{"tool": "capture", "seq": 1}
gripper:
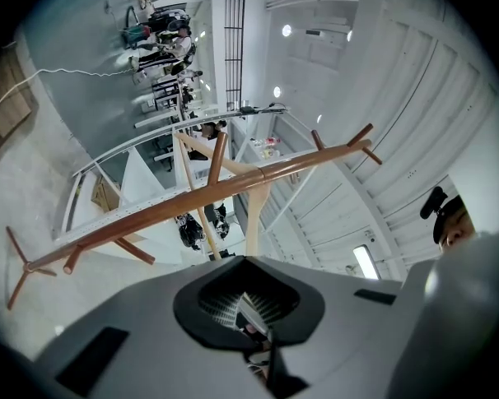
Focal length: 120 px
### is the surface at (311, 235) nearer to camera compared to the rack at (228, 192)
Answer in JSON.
{"result": false}

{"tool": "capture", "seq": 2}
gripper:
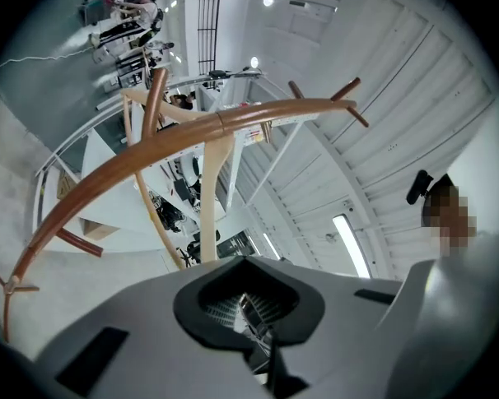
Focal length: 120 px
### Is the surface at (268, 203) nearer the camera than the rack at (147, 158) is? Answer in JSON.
{"result": false}

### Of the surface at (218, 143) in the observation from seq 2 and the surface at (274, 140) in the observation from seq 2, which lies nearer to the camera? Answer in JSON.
{"result": "surface at (218, 143) in the observation from seq 2"}

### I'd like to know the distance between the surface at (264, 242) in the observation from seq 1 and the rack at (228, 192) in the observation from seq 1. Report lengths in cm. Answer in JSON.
{"result_cm": 455}

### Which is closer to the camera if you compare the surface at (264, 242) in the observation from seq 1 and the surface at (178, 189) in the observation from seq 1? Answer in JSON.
{"result": "surface at (178, 189) in the observation from seq 1"}

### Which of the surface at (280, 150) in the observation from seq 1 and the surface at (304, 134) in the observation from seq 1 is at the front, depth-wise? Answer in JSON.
{"result": "surface at (304, 134) in the observation from seq 1"}

